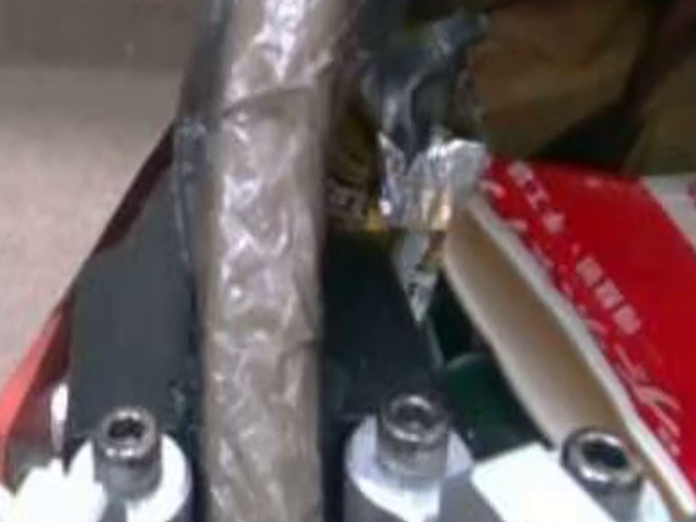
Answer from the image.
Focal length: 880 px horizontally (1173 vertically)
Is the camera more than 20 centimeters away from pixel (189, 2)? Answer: yes
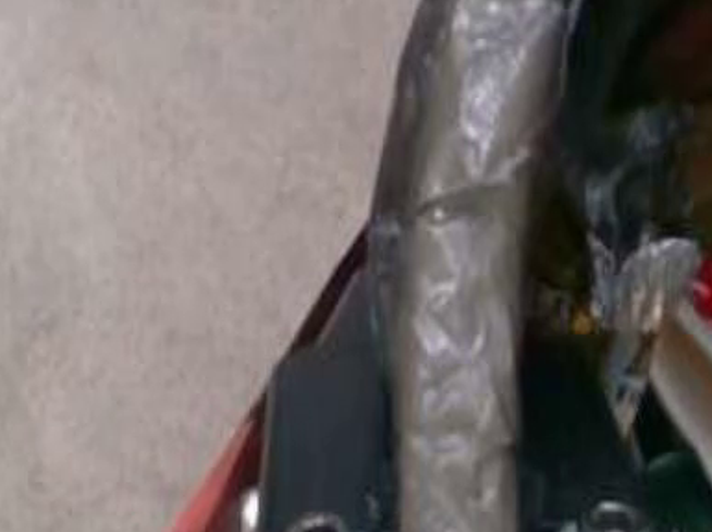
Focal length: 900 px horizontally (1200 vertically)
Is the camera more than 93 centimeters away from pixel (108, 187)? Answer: no
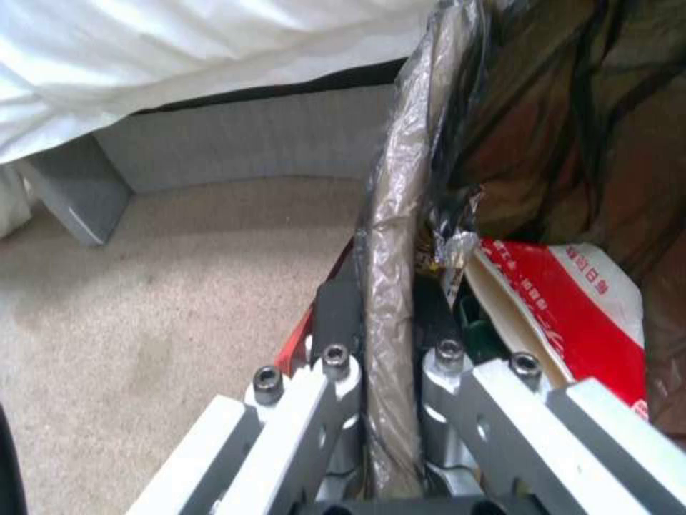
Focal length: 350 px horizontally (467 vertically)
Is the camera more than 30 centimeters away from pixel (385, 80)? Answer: yes
